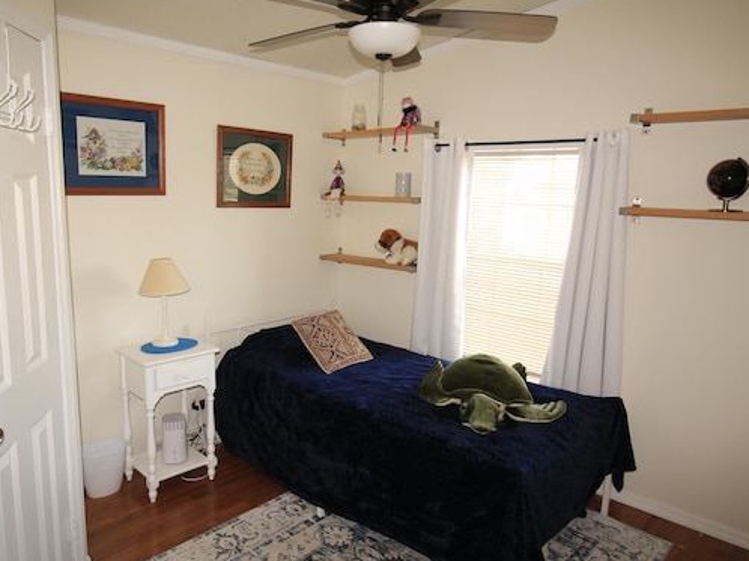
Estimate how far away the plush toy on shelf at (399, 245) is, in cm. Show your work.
Edge pixels: (375, 247), (418, 247)
Actual size ≈ 28.8 cm
Size in the image = 418 − 375 = 43 px
Focal length ≈ 540 px
Distance from the camera = focal length × actual size / size in the image = 540 × 28.8 / 43 = 361.7 cm
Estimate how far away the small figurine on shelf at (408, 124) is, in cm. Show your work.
Edge pixels: (410, 96), (395, 151)
Actual size ≈ 35.8 cm
Size in the image = √((410 − 395)² + (151 − 96)²) = 57 px
Distance from the camera = focal length × actual size / size in the image = 540 × 35.8 / 57 = 339.2 cm
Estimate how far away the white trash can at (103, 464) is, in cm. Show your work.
Edge pixels: (103, 438), (103, 498)
Actual size ≈ 32.2 cm
Size in the image = 498 − 438 = 60 px
Distance from the camera = focal length × actual size / size in the image = 540 × 32.2 / 60 = 289.8 cm
